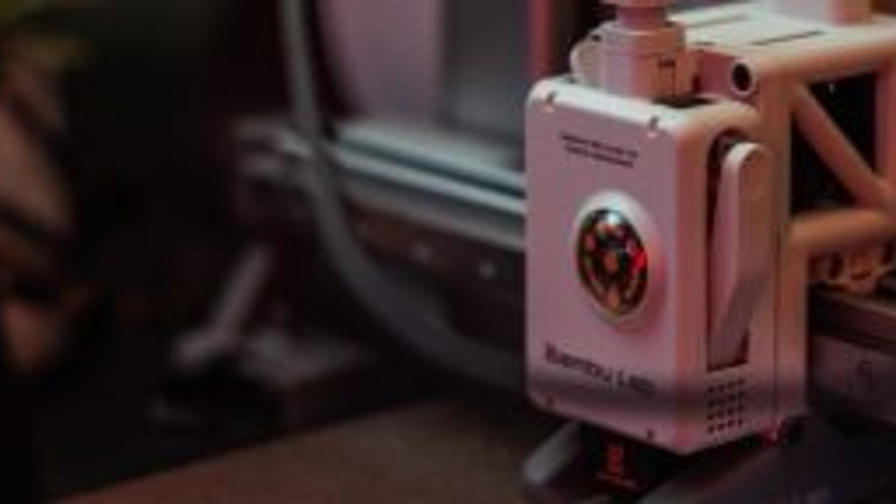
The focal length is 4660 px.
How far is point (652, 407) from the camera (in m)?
0.872
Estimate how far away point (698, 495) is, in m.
0.887
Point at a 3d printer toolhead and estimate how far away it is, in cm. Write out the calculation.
Position in the image: (722, 208)
Edges: (554, 411), (880, 19)
Apparent span = √((880 − 554)² + (411 − 19)²) = 510 px
Physical span ≈ 9.5 cm
Depth = focal length × physical span ÷ apparent span = 4660 × 9.5 ÷ 510 = 86.8 cm
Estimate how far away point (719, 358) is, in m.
0.867
